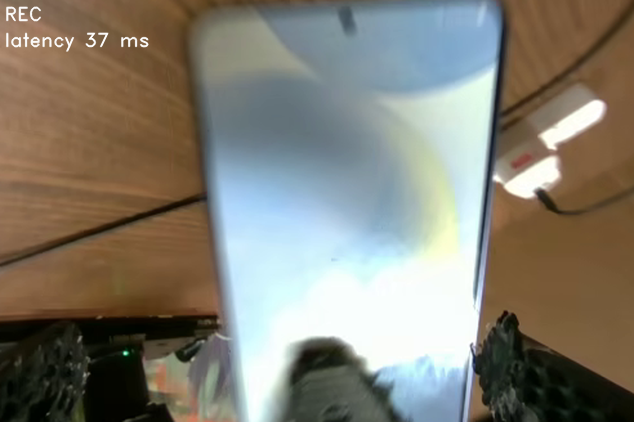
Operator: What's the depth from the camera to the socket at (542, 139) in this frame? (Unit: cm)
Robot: Maybe 37.7 cm.
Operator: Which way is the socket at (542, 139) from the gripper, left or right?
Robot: The socket at (542, 139)? right.
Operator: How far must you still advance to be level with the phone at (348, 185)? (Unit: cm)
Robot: 2.6 cm or so.
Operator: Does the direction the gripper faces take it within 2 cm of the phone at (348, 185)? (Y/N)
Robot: N
